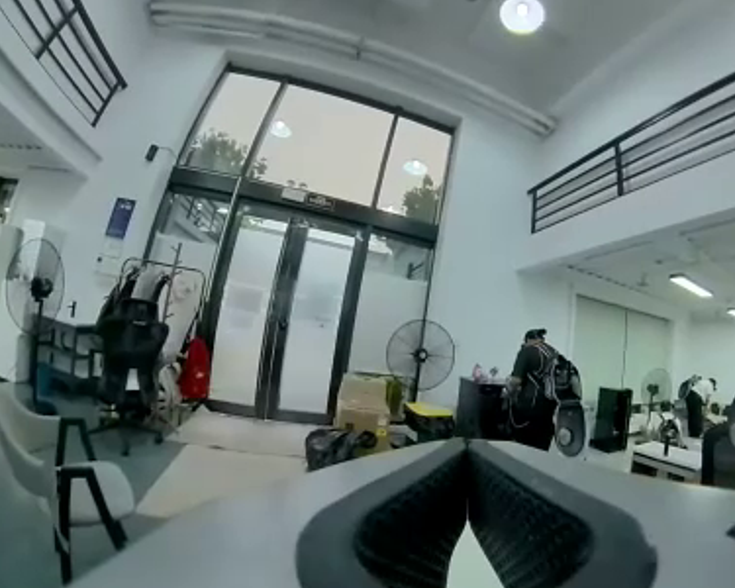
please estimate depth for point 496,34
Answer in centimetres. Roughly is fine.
301cm

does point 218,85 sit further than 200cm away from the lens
Yes

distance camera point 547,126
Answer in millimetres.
3570mm

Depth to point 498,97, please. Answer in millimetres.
3410mm

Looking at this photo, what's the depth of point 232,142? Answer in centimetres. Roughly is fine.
358cm

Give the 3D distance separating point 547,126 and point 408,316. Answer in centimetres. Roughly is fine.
359cm

